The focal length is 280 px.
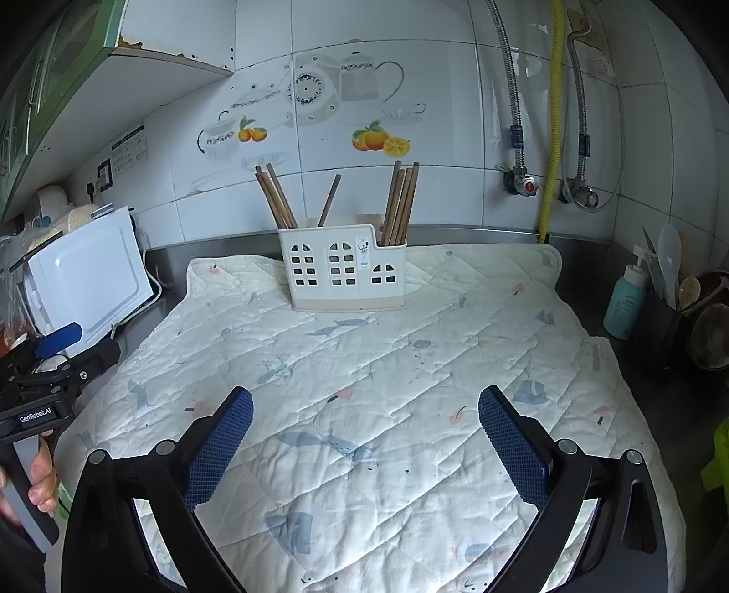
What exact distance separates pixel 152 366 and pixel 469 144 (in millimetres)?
639

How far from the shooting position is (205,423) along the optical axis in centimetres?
7.9

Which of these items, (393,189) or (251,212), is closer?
(393,189)

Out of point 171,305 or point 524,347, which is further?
point 171,305

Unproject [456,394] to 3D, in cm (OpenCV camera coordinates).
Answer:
(10.1, 9.2, 28.6)

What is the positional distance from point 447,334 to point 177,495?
374 mm

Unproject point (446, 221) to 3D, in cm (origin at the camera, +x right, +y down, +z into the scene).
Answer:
(15.0, -16.1, 47.9)

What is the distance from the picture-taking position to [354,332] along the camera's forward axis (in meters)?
0.404

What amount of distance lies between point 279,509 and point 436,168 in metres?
0.520

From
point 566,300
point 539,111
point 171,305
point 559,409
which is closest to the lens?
point 559,409

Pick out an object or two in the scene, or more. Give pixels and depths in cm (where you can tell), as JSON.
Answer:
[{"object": "white utensil holder", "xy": [344, 269], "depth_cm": 42.0}, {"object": "white appliance", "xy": [87, 274]}, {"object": "quilted mat", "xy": [365, 388], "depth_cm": 30.6}, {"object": "teal bottle", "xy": [624, 304]}]

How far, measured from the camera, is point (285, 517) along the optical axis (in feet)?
0.583

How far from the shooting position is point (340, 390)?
1.007 ft

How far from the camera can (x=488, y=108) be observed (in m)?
0.355

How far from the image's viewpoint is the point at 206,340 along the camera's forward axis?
0.399m

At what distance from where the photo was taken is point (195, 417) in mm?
266

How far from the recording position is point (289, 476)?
21.4cm

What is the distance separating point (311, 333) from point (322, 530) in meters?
0.281
